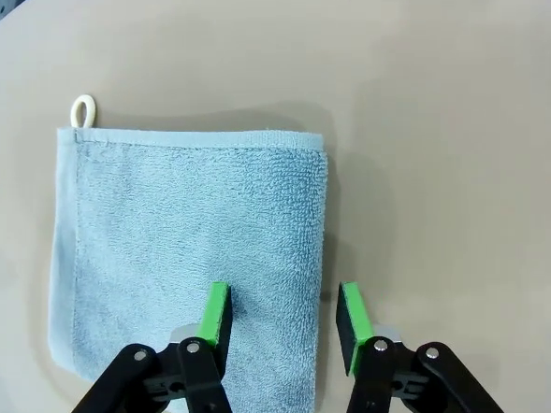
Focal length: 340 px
Query: Roughly how much farther back than the blue towel near (187, 246) is pixel (31, 263)?
Result: Approximately 0.076 m.
Query: How distant is the blue towel near (187, 246) from pixel (123, 128)?
Result: 0.086 m or so.
Query: How far away from the viewer does pixel (116, 24) sit?
Result: Approximately 0.180 m.
Query: Given pixel (270, 219) and pixel (123, 128), return the one farther from the camera.
Result: Pixel (123, 128), it's more distant.
Query: Any idea how far pixel (308, 293) is from pixel (31, 263)?
Result: 0.249 m
Query: Estimate the real-world distance between pixel (270, 219) and pixel (303, 275).
Result: Roughly 0.028 m in a straight line.
